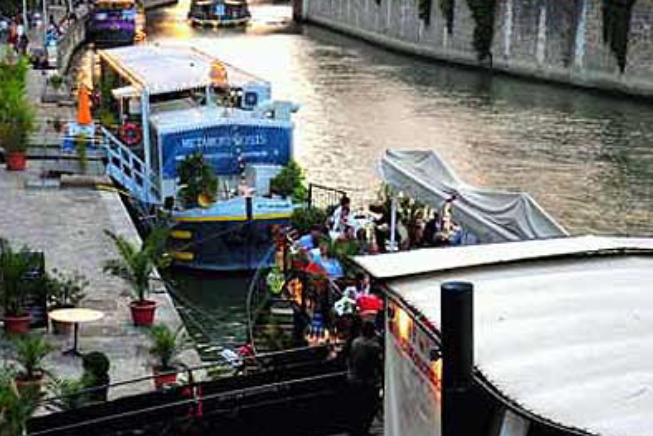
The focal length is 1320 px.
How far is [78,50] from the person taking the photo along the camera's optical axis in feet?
228

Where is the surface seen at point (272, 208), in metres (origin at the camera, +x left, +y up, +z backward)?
(0.92, 0.17, -22.46)

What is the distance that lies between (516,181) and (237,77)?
7435mm

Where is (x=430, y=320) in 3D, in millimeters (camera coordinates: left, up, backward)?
(-637, -632, -8131)

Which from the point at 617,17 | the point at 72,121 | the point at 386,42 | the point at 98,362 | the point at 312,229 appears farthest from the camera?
the point at 386,42

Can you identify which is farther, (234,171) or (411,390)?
(234,171)

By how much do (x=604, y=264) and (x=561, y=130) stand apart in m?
30.7

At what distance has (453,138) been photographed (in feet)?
125

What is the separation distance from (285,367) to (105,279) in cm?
693

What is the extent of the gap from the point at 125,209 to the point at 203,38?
56.9 m

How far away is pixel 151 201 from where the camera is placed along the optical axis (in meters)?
24.2

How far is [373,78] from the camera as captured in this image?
5506 centimetres

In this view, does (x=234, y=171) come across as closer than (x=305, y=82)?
Yes

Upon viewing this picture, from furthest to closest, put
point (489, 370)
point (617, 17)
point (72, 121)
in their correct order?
point (617, 17)
point (72, 121)
point (489, 370)

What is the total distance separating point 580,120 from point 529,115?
205 centimetres

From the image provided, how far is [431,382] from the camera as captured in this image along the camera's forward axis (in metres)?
7.95

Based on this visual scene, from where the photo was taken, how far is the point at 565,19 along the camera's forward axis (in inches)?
2009

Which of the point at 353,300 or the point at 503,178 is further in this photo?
the point at 503,178

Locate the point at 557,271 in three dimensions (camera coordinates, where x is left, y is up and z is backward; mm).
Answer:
(-1637, -375, -9378)

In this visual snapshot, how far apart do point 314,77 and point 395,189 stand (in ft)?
116

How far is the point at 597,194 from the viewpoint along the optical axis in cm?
2968

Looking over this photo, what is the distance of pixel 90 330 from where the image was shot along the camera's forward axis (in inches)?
610

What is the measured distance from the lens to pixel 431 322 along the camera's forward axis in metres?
8.09
